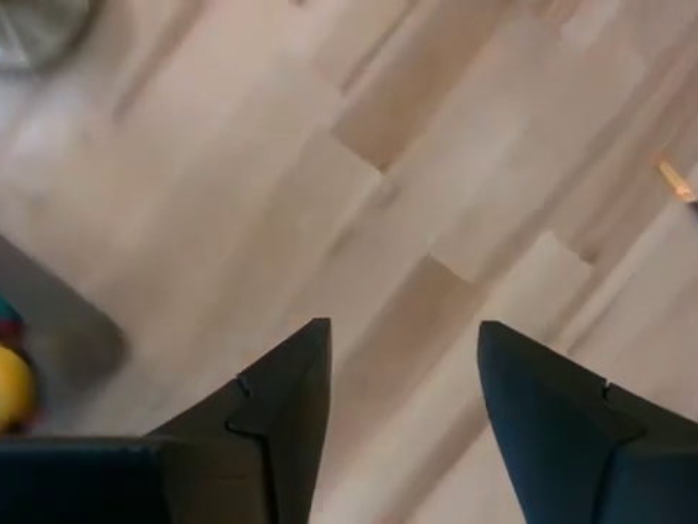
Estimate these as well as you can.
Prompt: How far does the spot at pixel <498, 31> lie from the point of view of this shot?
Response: Its depth is about 257 mm.

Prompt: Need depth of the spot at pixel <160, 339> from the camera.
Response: 267 mm from the camera.

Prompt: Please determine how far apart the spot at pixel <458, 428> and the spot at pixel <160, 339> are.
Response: Around 175 mm.

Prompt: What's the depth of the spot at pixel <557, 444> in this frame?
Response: Somewhere near 68 mm.

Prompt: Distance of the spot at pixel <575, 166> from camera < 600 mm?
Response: Yes

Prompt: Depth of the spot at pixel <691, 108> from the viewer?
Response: Looks like 255 mm.

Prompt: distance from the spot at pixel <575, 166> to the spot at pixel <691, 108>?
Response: Just about 72 mm.

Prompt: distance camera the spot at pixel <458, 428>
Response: It's about 263 mm away.

